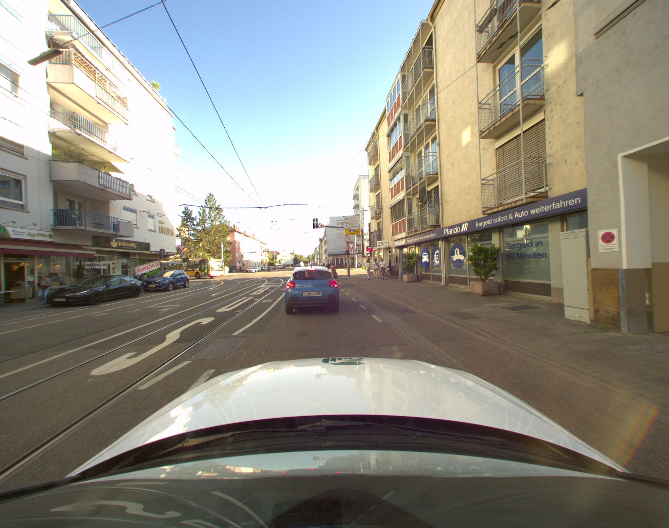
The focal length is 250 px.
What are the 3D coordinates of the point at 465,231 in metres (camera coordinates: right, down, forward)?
(5.23, -1.27, 10.34)

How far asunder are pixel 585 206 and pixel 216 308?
10540 mm

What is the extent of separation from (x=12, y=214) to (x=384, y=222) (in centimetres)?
2305

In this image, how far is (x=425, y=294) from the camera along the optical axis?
10257 millimetres

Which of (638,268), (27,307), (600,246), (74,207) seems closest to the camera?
(638,268)

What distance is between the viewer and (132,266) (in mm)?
22860

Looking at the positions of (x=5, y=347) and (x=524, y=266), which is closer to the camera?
(x=5, y=347)

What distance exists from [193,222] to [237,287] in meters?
51.4

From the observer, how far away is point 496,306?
7093mm

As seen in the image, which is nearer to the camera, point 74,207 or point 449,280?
point 449,280

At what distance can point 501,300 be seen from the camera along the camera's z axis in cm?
791

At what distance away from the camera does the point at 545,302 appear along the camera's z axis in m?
7.15

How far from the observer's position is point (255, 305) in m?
9.67

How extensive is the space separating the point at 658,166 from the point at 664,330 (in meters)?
2.89

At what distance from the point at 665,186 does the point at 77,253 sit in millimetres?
23871

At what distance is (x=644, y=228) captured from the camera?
452 centimetres

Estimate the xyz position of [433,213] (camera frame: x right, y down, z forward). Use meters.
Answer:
(5.25, -2.71, 13.86)

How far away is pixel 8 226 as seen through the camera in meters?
12.2

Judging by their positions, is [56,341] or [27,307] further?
[27,307]

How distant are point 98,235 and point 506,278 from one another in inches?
948

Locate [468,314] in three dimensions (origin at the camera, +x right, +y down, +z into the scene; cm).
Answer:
(329, 132, 640)

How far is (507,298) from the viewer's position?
8.08 metres

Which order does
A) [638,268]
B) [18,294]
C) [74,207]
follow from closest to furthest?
[638,268], [18,294], [74,207]
